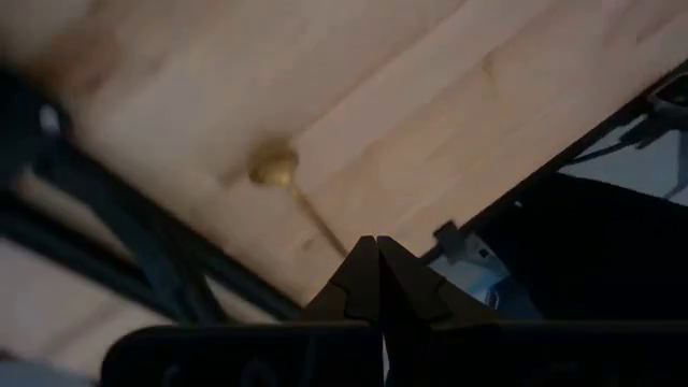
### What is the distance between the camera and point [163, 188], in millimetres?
Depth: 262 millimetres.

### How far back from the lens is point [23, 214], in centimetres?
It's 23.4 centimetres away.

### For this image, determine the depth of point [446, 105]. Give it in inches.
Roughly 11.7 inches.

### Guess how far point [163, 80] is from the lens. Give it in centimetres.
I'd say 22.4 centimetres.

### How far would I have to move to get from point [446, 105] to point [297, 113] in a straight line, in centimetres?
It's about 12.9 centimetres.

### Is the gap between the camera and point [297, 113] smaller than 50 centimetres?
Yes

